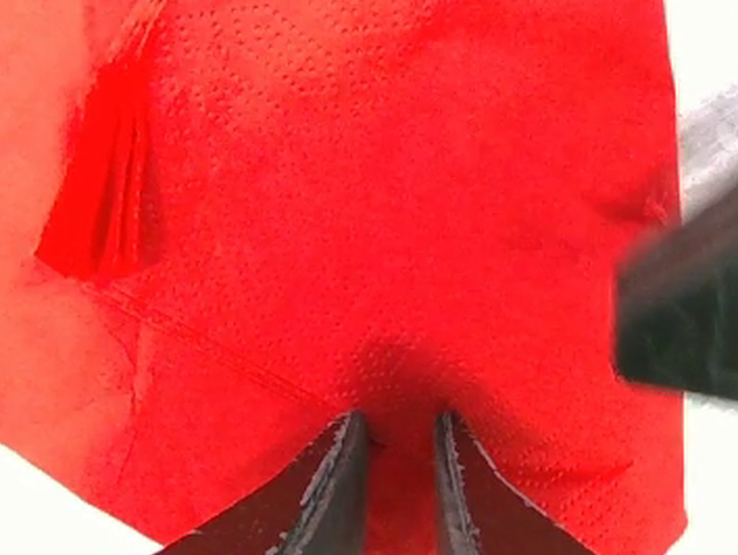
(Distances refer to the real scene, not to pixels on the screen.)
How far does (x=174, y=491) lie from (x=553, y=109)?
0.10 m

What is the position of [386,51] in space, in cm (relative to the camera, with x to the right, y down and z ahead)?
(0.3, -3.8, 14.0)

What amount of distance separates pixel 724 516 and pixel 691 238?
9.6cm

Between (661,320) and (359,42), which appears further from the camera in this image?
(359,42)

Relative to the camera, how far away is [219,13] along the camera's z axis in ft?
0.45

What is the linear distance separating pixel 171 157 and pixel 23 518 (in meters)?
0.07

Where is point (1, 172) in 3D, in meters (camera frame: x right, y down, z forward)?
(-0.059, -0.017, 0.137)

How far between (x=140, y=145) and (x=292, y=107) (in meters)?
0.03

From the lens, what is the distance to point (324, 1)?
0.14 metres

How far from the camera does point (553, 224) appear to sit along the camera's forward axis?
14.6cm

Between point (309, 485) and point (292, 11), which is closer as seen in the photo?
point (309, 485)

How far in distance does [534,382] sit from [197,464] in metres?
0.06

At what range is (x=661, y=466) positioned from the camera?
0.15 metres

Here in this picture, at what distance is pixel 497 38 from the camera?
5.54 inches

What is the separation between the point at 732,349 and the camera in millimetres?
88

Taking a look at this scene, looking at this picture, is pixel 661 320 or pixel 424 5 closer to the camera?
pixel 661 320

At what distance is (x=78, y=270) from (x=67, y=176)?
0.050ft

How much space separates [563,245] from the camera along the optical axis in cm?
14.7

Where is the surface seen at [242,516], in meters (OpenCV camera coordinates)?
(-0.015, 0.028, 0.095)

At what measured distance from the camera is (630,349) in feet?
0.31

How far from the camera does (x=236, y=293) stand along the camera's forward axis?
0.473 feet
